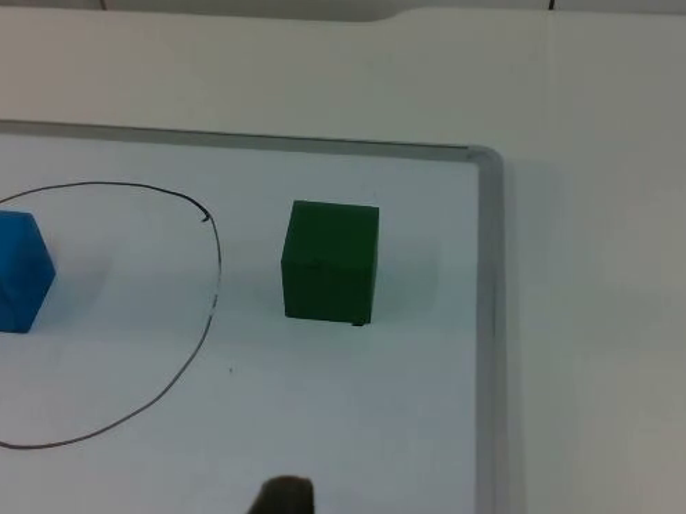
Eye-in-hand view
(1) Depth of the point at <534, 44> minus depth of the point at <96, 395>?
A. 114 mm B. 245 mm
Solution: B
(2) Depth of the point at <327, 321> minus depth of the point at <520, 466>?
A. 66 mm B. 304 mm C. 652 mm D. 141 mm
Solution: A
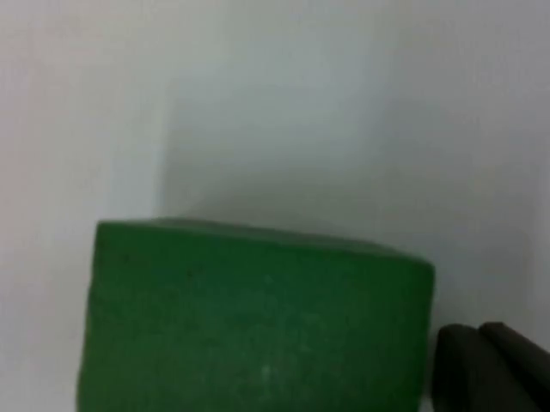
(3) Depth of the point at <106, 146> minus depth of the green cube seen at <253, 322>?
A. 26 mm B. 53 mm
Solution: B
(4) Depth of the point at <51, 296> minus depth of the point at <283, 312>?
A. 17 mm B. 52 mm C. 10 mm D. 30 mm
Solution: B
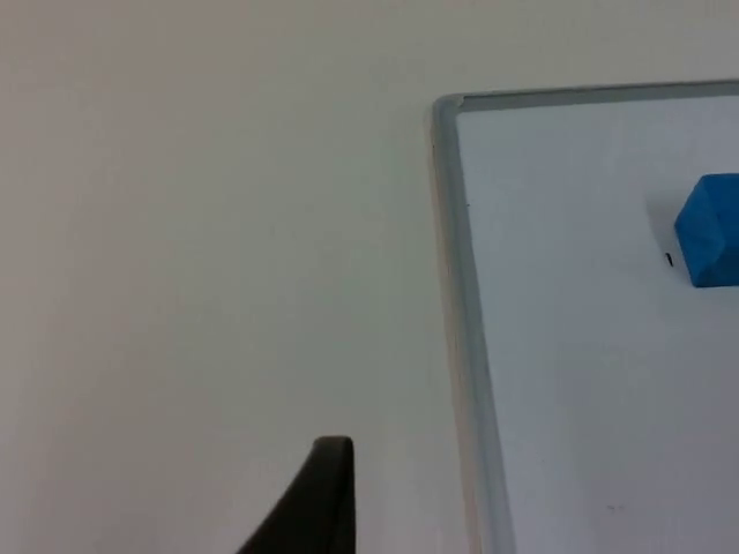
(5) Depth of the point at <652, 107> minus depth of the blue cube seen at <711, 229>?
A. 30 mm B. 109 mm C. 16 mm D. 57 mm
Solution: B
